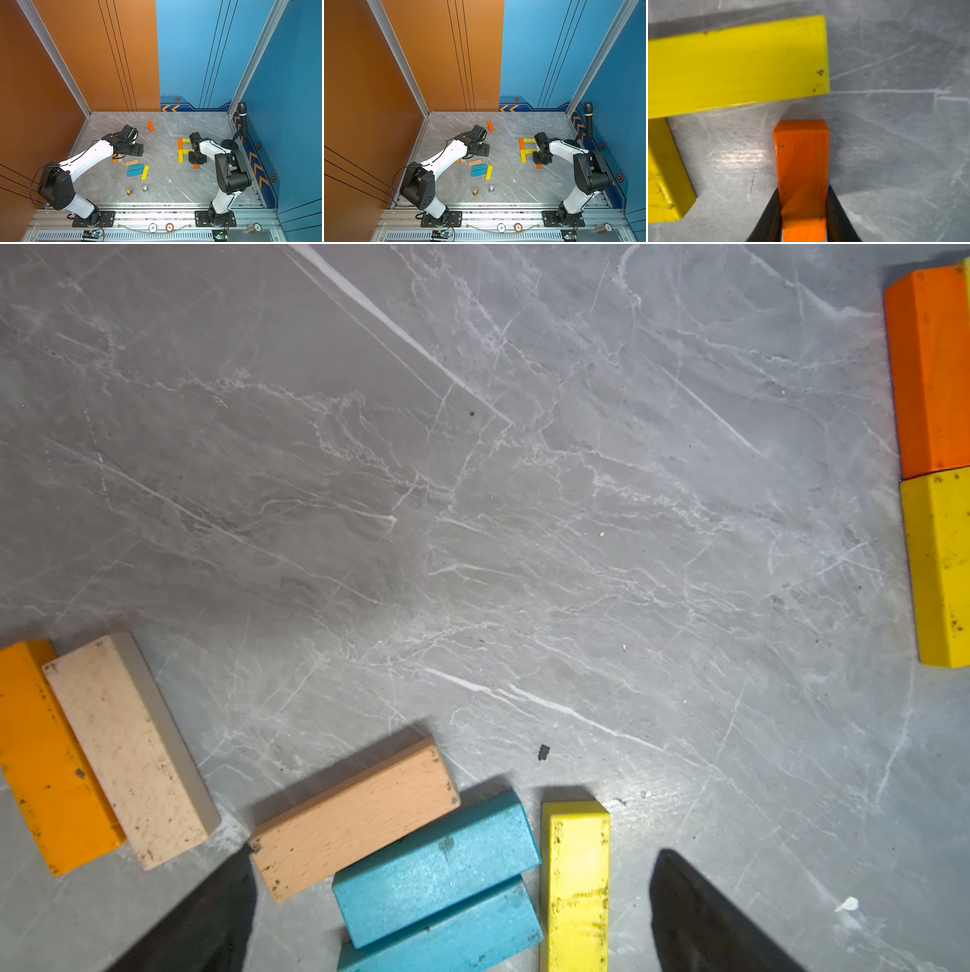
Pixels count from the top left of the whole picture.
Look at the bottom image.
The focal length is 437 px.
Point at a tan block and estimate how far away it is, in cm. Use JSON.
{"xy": [353, 819], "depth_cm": 18.8}
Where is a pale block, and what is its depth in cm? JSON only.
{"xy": [135, 756], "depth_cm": 17.8}
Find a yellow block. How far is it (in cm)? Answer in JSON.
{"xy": [575, 908], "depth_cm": 20.2}
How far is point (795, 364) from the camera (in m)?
0.217
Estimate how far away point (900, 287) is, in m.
0.213
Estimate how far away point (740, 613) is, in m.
0.219
